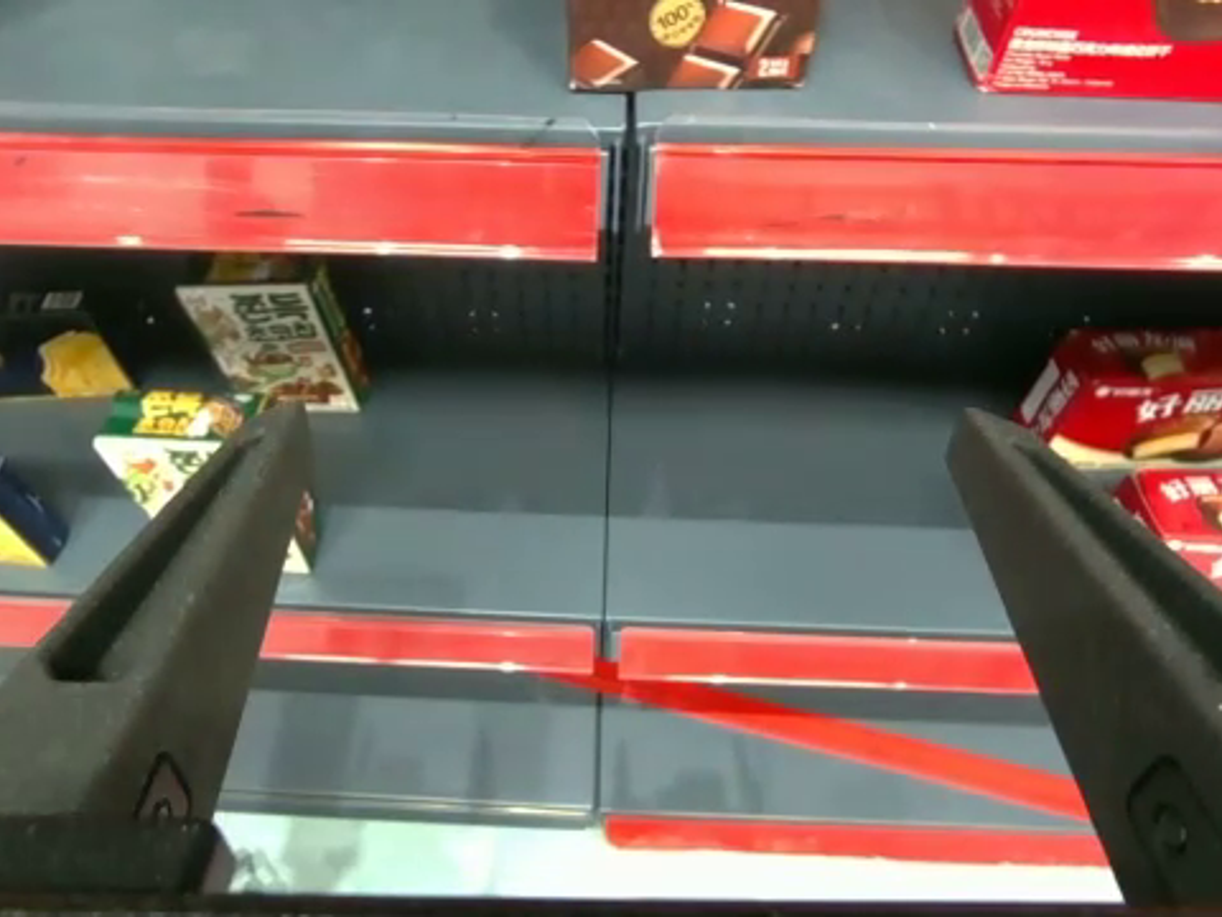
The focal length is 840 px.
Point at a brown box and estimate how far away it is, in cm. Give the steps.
Pixel: (645, 42)
Opposite edges: (568, 45), (813, 45)
Apparent size = 813 - 568 = 245 px
True size ≈ 9.2 cm
Distance from the camera = focal length * true size / apparent size = 840 * 9.2 / 245 = 31.5 cm
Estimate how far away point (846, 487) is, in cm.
71.9
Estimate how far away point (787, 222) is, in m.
0.319
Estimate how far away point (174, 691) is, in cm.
8.2
